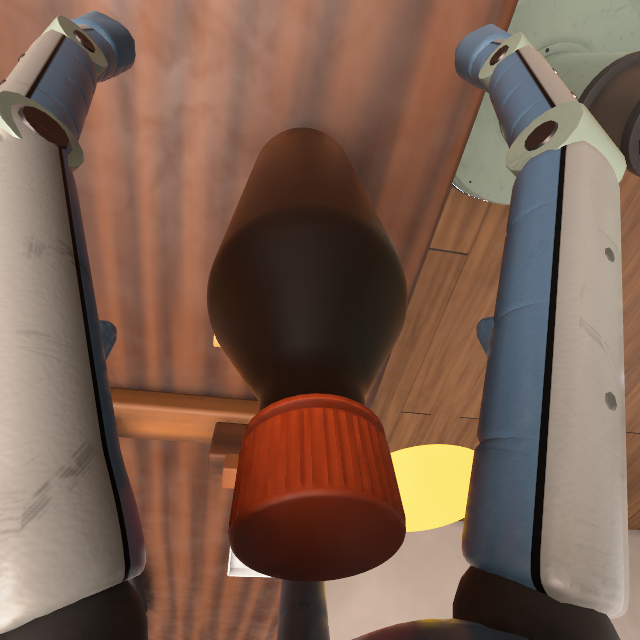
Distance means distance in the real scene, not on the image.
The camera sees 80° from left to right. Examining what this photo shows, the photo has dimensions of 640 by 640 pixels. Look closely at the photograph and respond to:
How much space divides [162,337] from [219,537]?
360mm

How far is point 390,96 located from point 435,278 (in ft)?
3.636

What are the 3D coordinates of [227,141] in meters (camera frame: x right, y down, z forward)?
(-0.063, -0.121, 0.257)

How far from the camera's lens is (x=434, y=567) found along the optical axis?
1.977 metres

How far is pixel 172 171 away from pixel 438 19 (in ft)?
0.634

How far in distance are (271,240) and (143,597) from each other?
74.8 cm

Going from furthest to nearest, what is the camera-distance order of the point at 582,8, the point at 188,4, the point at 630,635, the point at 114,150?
the point at 630,635 → the point at 582,8 → the point at 114,150 → the point at 188,4

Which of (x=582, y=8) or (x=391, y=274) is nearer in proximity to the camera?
(x=391, y=274)

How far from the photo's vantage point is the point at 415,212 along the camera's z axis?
0.291 meters

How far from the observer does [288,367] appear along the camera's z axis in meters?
0.089

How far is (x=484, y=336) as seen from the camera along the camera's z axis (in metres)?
0.183

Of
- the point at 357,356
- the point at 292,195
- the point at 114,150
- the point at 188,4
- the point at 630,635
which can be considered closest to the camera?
the point at 357,356

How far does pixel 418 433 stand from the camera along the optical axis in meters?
1.756

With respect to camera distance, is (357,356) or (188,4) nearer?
(357,356)

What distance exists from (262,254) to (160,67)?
0.665 feet

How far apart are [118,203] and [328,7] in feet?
0.618

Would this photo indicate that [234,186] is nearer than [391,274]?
No

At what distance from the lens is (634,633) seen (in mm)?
1887

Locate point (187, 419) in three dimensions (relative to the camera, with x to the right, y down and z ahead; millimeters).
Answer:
(-129, 97, 372)

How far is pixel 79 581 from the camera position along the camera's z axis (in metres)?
0.034

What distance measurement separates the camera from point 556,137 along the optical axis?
62 millimetres

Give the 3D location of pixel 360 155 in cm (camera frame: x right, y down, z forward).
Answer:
(2.8, -11.5, 26.6)

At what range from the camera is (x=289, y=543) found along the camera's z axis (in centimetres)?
6.7
